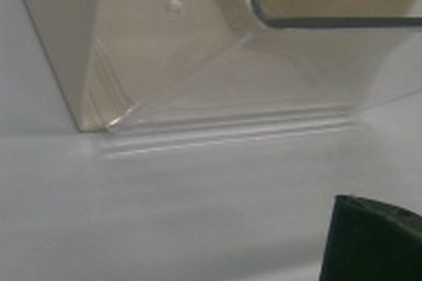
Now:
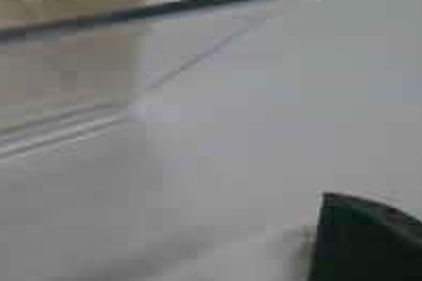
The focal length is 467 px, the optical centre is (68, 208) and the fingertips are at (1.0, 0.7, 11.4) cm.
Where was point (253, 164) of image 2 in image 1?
out of view
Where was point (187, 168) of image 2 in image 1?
[412, 170]
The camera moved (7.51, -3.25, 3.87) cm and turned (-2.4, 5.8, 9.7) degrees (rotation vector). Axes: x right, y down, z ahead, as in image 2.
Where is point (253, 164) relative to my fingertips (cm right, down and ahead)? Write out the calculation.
In image 1: out of view, so can't triangulate
Depth by eye ≈ 17.1 cm
Right of the camera = (x − centre x) × depth / focal length = (253 − 68) × 17.1 / 467 = 6.8 cm
Down from the camera = (y − centre y) × depth / focal length = (164 − 208) × 17.1 / 467 = -1.6 cm
From the fingertips = (right, down, depth) − fingertips = (6.8, -1.6, 17.1) − (1.0, 0.7, 11.4) = (5.8, -2.3, 5.7) cm
Would closing now pinch that exact spot? no
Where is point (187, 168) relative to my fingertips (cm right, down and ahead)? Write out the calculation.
In image 1: (412, 170)
Lens distortion: small
With the camera's turn undone = (412, 170) rotated by (2.4, -5.8, -9.7) degrees = (334, 103)
Disparity in x = 334 − 187 = 147 px
Pixels from centre = 334 − 68 = 266 px
Depth = (focal length × move right − pixels from centre × move ahead) / disparity = (467 × 7.51 − 266 × 3.87) / 147 = (3507.17 − 1029.42) / 147 = 2477.75 / 147 = 16.9 cm
Right of the camera = (x − centre x) × depth / focal length = (187 − 68) × 16.9 / 467 = 4.3 cm
Down from the camera = (y − centre y) × depth / focal length = (168 − 208) × 16.9 / 467 = -1.4 cm
From the fingertips = (right, down, depth) − fingertips = (4.3, -1.4, 16.9) − (1.0, 0.7, 11.4) = (3.3, -2.1, 5.5) cm
Would closing now pinch that exact spot? no
